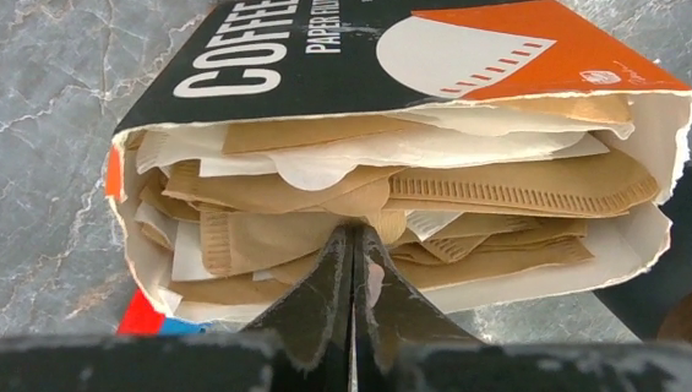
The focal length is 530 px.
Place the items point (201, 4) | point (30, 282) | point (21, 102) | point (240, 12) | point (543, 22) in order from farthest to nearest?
point (30, 282), point (21, 102), point (201, 4), point (240, 12), point (543, 22)

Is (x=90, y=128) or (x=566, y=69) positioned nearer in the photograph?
(x=566, y=69)

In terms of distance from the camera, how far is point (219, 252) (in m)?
0.14

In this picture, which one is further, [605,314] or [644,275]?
[605,314]

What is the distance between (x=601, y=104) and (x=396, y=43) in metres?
0.06

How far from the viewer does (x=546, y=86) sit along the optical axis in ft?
0.39

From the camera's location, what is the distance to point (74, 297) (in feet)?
1.03

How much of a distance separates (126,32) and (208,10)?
39 millimetres

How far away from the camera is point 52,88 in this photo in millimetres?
248

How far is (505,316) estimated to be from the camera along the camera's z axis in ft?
1.07

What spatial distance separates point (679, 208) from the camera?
247 millimetres

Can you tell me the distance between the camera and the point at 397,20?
17.2 cm

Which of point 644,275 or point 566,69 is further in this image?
point 644,275

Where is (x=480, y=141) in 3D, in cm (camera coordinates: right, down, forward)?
(3.3, -1.3, 12.7)

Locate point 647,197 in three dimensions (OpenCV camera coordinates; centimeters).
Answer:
(7.7, 0.0, 13.3)

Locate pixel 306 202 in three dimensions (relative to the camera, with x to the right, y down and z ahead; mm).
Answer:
(-10, 2, 132)

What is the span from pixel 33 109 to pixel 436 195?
0.699ft

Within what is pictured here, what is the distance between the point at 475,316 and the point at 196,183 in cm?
23.6

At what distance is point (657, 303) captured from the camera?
230 mm

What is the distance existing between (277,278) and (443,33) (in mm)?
86

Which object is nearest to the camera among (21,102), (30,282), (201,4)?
(201,4)

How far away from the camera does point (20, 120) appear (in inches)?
10.08

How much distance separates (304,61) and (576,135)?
0.244 feet
